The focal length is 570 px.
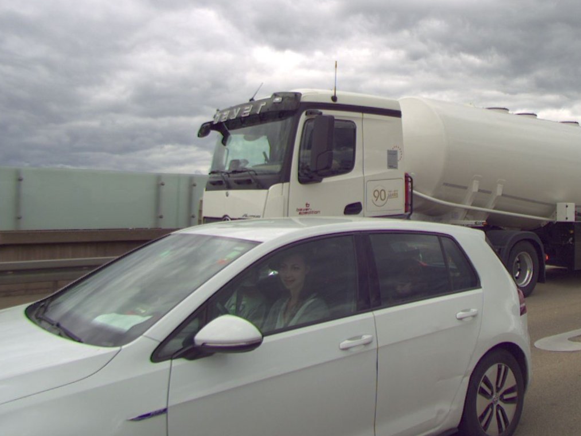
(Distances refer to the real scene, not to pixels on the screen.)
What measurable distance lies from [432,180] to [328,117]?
278cm

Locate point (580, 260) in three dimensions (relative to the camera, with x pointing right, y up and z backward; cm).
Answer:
(564, -80, -1057)

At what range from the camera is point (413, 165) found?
8.14 metres

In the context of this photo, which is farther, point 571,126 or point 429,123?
point 571,126

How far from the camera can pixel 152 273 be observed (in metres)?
3.84

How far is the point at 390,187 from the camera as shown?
25.8 ft

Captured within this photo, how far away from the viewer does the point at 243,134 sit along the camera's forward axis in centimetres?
876

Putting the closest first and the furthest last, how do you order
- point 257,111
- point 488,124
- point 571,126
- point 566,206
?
point 257,111 < point 488,124 < point 566,206 < point 571,126

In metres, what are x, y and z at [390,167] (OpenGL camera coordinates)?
(1.41, 0.68, -7.87)

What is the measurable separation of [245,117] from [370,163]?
76.3 inches

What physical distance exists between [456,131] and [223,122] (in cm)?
368

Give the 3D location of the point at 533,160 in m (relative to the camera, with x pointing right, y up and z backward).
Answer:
(4.42, 1.00, -9.92)

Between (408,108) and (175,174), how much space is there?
15.1ft

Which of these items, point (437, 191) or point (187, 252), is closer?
point (187, 252)

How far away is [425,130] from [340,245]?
21.7 ft

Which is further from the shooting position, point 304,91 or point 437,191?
point 437,191

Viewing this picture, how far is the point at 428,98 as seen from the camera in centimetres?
932

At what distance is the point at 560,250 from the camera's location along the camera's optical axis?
36.5 ft

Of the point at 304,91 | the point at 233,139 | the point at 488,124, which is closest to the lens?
the point at 304,91

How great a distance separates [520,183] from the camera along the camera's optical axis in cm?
986

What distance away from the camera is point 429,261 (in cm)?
464

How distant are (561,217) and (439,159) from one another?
346cm

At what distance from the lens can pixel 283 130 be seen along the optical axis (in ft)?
30.7
